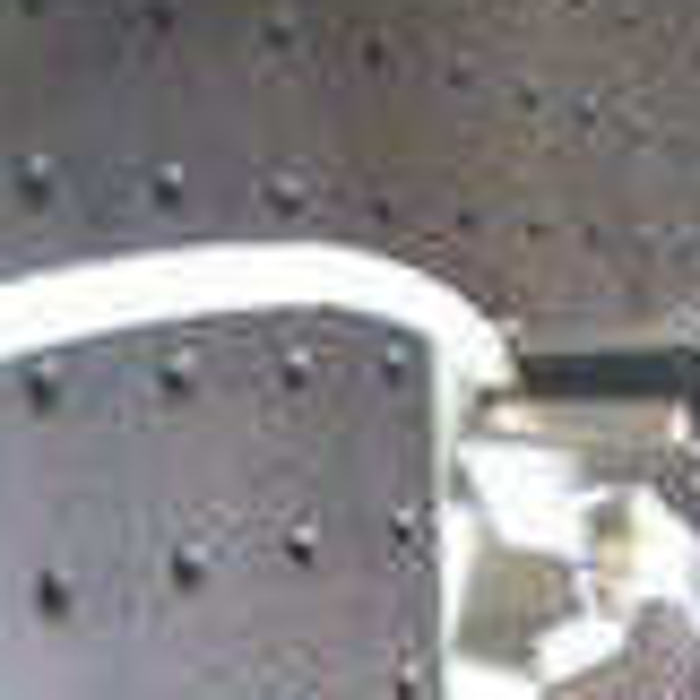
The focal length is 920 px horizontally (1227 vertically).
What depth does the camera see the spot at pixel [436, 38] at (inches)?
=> Approximately 7.8 inches.
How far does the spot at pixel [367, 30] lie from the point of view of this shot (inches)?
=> Approximately 7.3 inches.
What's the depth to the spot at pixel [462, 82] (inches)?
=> Approximately 8.1 inches.
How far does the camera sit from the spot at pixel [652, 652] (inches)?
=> Approximately 9.5 inches.
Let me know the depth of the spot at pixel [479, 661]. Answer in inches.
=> Approximately 7.1 inches.
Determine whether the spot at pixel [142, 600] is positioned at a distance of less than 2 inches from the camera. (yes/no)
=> No.
